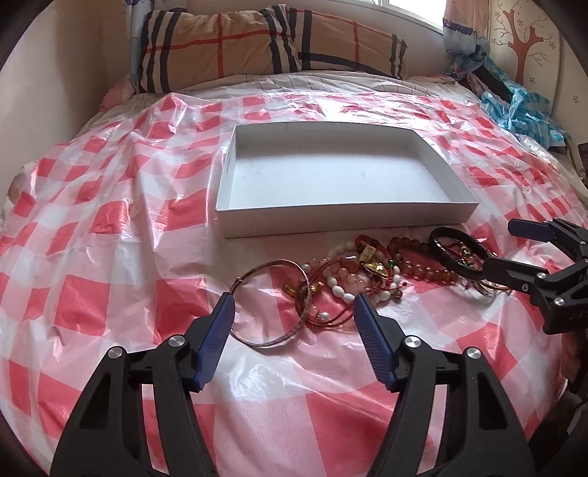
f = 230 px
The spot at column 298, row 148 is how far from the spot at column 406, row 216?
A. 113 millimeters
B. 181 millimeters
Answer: B. 181 millimeters
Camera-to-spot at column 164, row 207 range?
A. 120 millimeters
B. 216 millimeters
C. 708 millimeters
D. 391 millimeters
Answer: B. 216 millimeters
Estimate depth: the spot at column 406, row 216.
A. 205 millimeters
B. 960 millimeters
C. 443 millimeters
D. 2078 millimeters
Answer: A. 205 millimeters
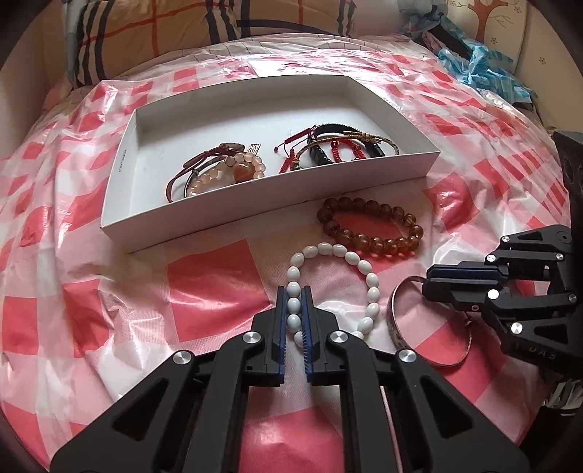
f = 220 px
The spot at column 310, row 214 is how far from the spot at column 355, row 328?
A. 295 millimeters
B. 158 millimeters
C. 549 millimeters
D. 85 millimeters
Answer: D. 85 millimeters
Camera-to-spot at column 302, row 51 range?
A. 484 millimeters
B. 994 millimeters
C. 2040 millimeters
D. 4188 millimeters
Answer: A. 484 millimeters
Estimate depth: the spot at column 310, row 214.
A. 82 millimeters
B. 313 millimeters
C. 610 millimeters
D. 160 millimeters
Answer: D. 160 millimeters
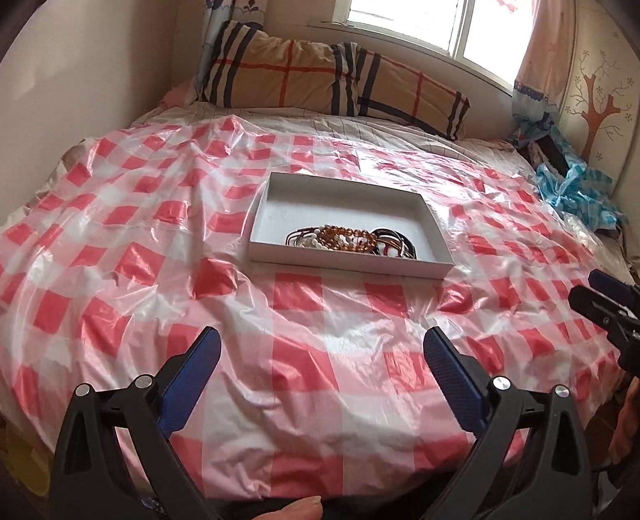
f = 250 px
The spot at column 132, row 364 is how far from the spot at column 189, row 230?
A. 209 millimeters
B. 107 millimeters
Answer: A. 209 millimeters
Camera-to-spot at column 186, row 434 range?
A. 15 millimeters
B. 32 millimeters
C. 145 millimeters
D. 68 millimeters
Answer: C. 145 millimeters
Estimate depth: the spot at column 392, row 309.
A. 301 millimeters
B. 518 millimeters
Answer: A. 301 millimeters
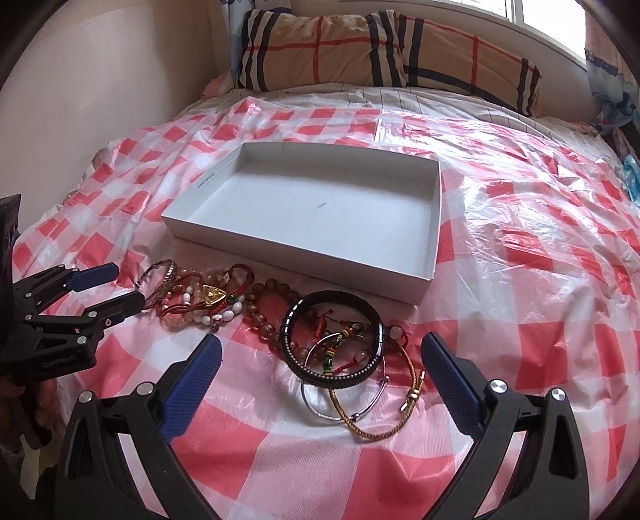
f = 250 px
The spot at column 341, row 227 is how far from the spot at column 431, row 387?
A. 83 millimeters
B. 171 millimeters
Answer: B. 171 millimeters
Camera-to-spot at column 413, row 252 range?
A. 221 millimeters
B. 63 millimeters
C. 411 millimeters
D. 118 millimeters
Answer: A. 221 millimeters
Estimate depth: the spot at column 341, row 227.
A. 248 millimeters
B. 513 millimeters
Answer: A. 248 millimeters
